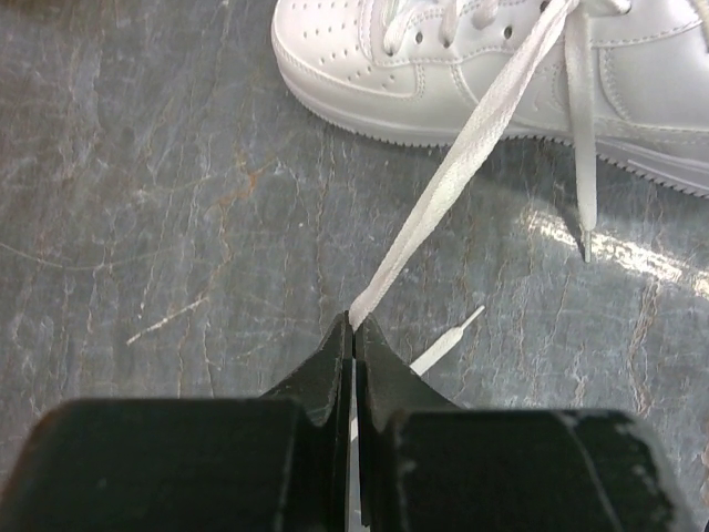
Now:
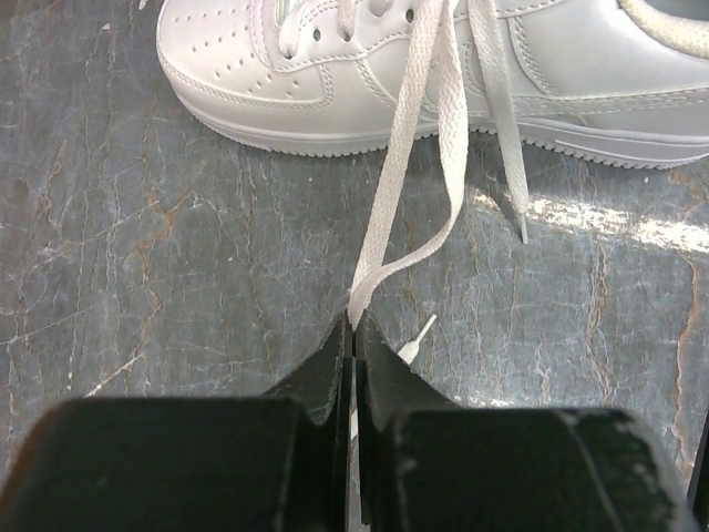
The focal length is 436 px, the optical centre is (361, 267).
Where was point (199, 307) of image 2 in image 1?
[266, 264]
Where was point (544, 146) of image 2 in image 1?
[616, 164]
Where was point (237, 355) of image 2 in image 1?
[292, 313]
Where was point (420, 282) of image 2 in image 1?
[474, 273]
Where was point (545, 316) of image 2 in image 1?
[590, 325]
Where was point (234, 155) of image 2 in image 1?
[320, 132]
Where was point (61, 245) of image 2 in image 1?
[153, 190]
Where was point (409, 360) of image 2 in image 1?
[450, 345]
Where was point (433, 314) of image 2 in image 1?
[481, 305]
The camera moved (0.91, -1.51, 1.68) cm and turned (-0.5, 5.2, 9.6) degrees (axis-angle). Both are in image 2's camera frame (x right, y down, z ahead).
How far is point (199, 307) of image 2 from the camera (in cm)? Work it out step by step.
In image 1: (266, 264)
Lens distortion: small
With the camera's turn undone = (266, 264) rotated by (0.5, -5.2, -9.6) degrees = (224, 280)
Shift in y = 280 - 307 = -27 px
Pixels from centre = 280 - 267 = 13 px
Depth = (focal length · move down - pixels from centre · move ahead) / shift = (436 · (-1.51) - 13 · 1.68) / (-27) = (-658.36 - 21.84) / (-27) = -680.2 / (-27) = 25.2 cm
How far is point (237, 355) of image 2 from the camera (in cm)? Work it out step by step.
In image 1: (292, 313)
Lens distortion: small
With the camera's turn undone = (292, 313) rotated by (0.5, -5.2, -9.6) degrees = (260, 324)
Shift in y = 324 - 355 = -31 px
Pixels from centre = 324 - 267 = 57 px
Depth = (focal length · move down - pixels from centre · move ahead) / shift = (436 · (-1.51) - 57 · 1.68) / (-31) = (-658.36 - 95.76) / (-31) = -754.12 / (-31) = 24.3 cm
